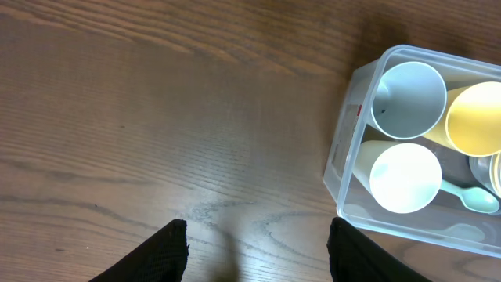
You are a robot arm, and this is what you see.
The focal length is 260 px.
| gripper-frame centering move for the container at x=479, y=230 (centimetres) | right 33, down 21 |
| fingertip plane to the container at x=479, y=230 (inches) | 8 |
